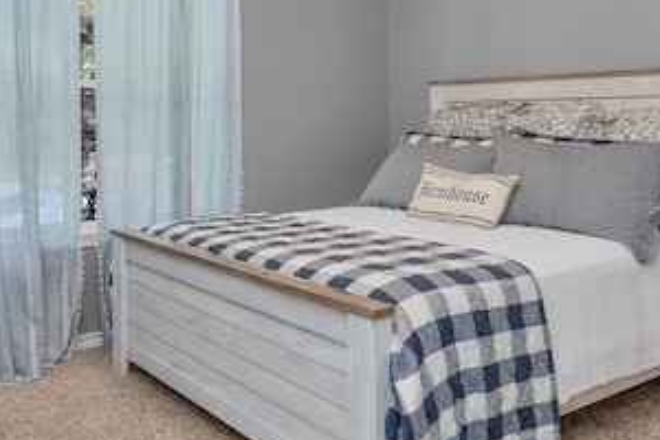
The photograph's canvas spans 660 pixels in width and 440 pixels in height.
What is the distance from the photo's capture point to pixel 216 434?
103 inches

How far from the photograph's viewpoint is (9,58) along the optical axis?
115 inches

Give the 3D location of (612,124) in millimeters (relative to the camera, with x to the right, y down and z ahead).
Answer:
(1223, -439, 3417)

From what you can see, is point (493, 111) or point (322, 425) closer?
point (322, 425)

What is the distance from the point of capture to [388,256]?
7.81 feet

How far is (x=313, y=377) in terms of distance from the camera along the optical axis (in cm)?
213

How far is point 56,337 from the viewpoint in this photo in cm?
322

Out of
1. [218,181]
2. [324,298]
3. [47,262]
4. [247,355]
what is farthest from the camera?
[218,181]

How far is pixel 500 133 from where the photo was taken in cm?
352

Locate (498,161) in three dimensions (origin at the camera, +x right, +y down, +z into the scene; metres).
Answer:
(0.73, -0.27, 3.37)

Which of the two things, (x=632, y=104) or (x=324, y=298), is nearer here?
(x=324, y=298)

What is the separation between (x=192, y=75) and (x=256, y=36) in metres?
0.53

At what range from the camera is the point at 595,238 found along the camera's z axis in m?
2.85

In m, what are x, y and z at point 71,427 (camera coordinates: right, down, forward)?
(-0.94, 0.75, 2.60)

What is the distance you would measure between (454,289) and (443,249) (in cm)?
41

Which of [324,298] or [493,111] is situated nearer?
[324,298]

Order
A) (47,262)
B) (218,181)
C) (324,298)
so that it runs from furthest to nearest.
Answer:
(218,181) → (47,262) → (324,298)

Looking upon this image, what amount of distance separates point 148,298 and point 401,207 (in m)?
1.28

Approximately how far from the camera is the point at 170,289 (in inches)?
109

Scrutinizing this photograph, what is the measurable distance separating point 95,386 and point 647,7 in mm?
2988

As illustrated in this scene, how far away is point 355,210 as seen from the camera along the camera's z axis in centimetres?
357

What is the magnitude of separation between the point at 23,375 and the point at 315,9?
2546mm

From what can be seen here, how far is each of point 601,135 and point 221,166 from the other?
1788 millimetres
